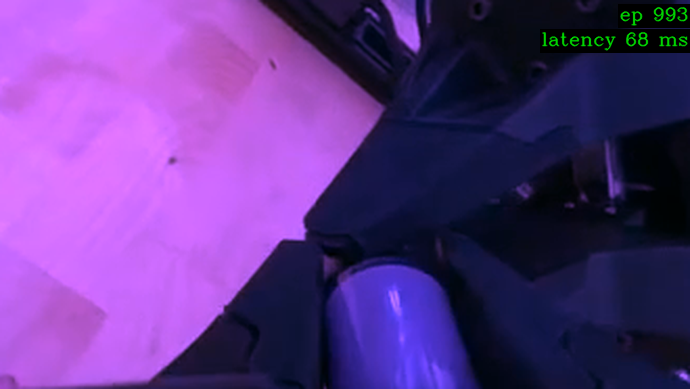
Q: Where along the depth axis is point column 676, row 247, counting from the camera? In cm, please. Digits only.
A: 13.0
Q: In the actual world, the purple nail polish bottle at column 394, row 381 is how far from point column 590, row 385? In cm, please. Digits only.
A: 2.0
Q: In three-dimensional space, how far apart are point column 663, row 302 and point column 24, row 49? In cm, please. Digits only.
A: 28.3
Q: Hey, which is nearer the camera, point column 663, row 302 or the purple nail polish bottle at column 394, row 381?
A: purple nail polish bottle at column 394, row 381
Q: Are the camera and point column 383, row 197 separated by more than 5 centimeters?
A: yes
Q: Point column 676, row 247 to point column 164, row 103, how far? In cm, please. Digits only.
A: 27.1
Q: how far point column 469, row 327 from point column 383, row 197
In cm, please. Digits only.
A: 3.2
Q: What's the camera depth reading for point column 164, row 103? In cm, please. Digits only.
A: 34.5
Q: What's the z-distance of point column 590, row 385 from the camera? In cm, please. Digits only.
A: 6.3
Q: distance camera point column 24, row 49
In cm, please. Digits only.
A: 30.3
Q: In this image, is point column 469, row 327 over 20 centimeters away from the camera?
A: no
